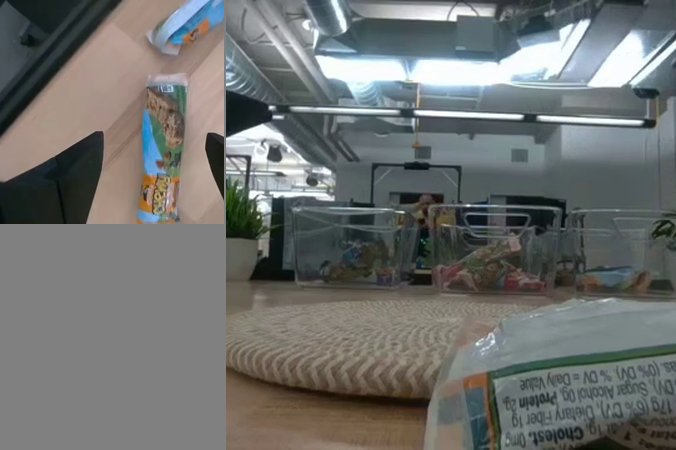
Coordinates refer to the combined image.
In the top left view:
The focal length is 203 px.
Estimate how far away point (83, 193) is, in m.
0.079
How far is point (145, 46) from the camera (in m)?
0.191
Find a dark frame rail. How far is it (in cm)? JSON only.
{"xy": [31, 81], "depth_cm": 18.9}
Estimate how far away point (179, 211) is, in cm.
18.4
